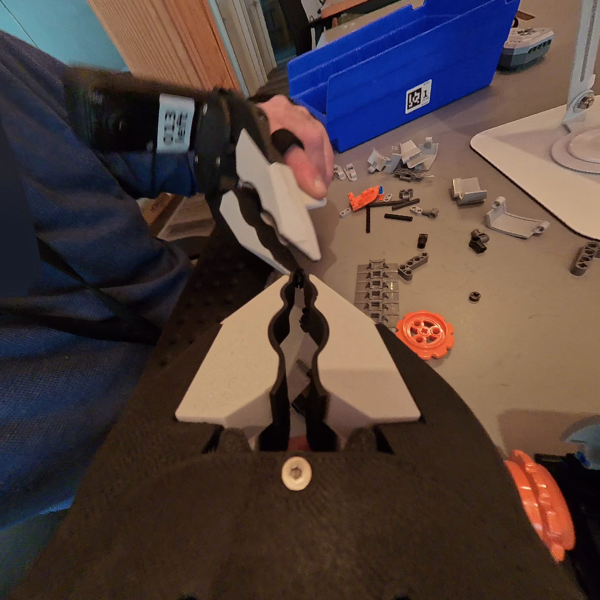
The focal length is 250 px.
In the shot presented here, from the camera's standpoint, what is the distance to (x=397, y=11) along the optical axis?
1.514 feet

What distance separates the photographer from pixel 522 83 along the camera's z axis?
380mm

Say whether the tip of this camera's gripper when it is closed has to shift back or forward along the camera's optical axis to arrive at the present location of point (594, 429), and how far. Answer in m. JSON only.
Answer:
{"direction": "back", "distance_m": 0.059}

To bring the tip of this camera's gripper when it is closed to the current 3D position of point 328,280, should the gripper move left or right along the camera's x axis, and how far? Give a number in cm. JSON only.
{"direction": "right", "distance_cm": 3.0}

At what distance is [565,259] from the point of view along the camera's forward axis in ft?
0.662

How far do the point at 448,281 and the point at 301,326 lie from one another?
0.136 m

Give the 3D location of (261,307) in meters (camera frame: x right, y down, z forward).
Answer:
(-0.016, 0.003, 0.103)

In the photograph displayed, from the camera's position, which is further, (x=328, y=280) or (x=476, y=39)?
(x=476, y=39)

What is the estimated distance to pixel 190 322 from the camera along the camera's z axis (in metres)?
0.252

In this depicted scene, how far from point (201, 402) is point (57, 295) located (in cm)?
24.2

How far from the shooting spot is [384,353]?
8.2 centimetres

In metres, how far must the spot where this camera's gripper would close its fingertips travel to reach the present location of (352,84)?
0.343

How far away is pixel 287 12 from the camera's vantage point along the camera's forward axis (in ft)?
5.164

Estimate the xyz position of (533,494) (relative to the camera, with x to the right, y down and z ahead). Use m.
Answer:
(0.100, 0.084, 0.108)

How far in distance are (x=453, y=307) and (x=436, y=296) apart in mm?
16

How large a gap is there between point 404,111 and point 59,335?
1.717 feet

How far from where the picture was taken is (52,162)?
23.8 centimetres

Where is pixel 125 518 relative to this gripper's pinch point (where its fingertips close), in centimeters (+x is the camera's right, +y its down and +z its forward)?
(-3.1, 5.2, -10.9)

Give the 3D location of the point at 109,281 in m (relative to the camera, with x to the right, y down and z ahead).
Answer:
(-0.202, -0.020, 0.267)

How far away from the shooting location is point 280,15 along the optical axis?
14.868 ft

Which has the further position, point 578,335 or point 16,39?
point 16,39

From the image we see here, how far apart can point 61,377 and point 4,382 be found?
30mm

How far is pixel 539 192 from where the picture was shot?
0.245 m

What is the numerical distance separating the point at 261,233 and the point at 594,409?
8.98 inches

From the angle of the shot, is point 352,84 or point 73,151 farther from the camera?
point 352,84

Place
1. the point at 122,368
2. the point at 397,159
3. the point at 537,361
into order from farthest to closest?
the point at 397,159
the point at 122,368
the point at 537,361

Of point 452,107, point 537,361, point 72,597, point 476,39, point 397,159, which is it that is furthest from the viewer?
point 452,107
